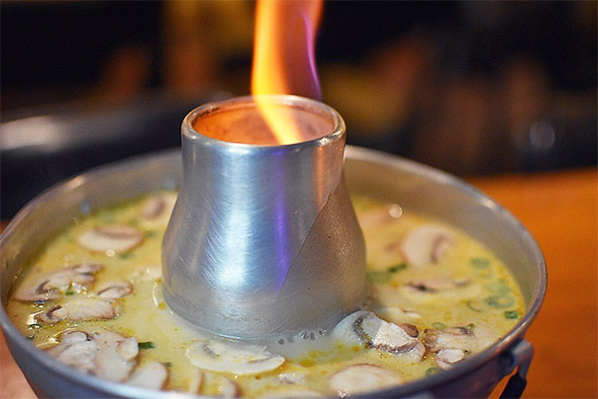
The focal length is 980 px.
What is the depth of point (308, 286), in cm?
39.7
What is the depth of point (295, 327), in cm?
40.2
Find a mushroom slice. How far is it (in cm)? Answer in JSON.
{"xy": [232, 357], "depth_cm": 39.1}
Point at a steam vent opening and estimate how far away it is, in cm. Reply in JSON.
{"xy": [258, 127], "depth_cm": 44.2}
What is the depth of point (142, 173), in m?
0.518
